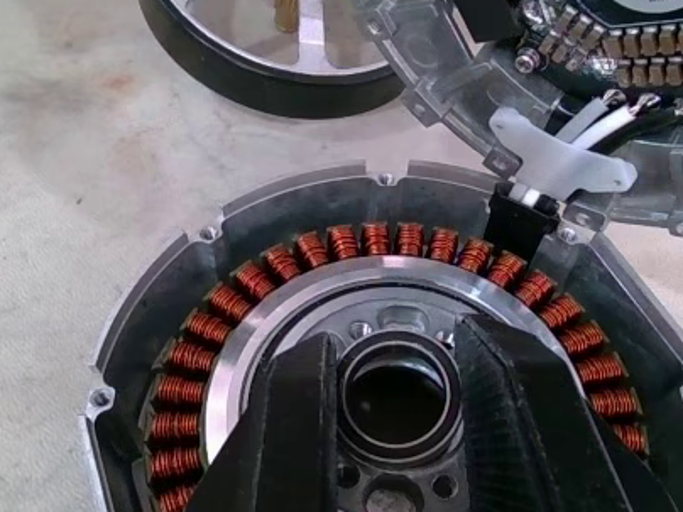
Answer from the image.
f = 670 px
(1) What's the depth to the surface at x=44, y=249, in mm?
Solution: 146
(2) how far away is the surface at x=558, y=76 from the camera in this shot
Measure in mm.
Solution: 106
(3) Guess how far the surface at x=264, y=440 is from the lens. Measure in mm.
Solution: 66
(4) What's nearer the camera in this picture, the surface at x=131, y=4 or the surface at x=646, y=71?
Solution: surface at x=646, y=71
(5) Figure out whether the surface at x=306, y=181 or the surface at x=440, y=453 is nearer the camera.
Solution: surface at x=440, y=453
